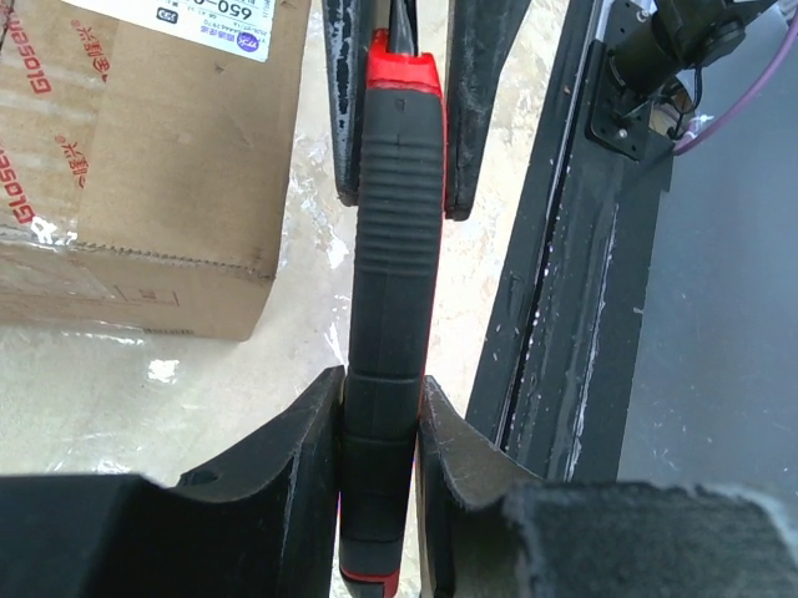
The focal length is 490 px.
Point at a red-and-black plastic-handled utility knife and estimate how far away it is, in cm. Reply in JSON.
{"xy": [403, 150], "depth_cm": 9.0}
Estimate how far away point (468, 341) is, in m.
0.409
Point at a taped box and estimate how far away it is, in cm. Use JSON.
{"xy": [147, 111], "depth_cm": 16.6}
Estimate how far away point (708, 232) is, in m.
0.533
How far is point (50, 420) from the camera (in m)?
0.295
